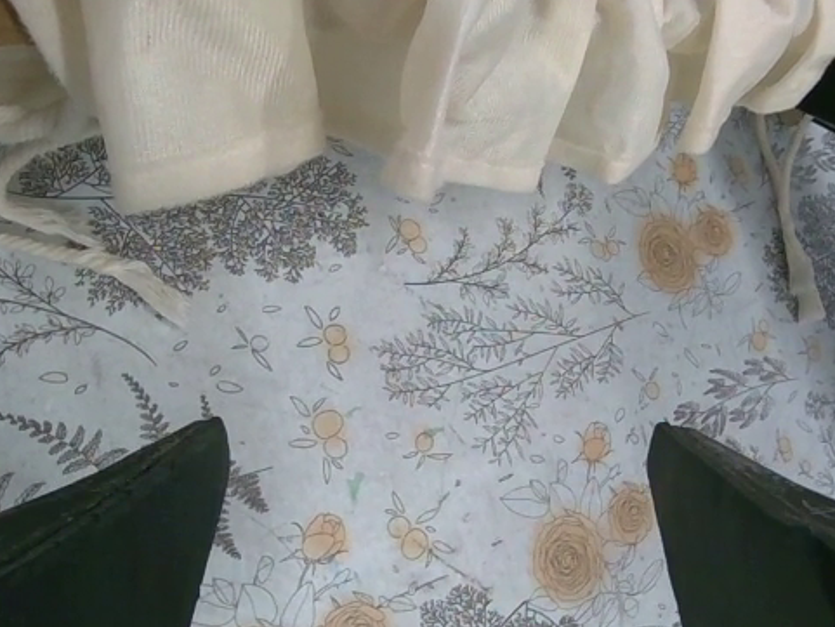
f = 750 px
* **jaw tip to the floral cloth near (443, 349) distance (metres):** 0.181
